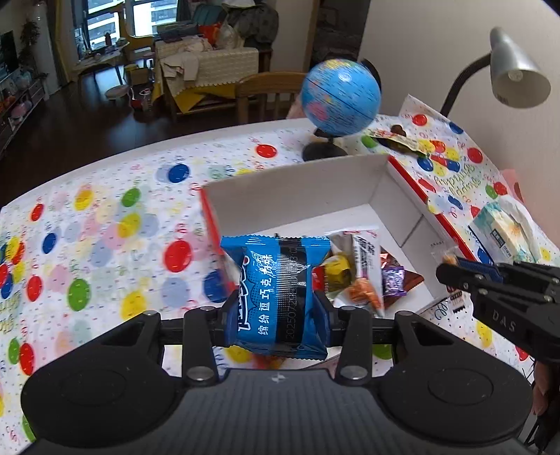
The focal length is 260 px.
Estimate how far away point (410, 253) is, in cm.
37.0
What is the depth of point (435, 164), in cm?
53.4
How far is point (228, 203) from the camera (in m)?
0.316
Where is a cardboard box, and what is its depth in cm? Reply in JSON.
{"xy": [314, 198], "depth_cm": 37.5}
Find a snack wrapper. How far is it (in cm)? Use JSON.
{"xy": [275, 320], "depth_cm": 12.5}
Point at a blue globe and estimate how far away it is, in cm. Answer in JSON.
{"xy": [341, 93], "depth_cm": 34.9}
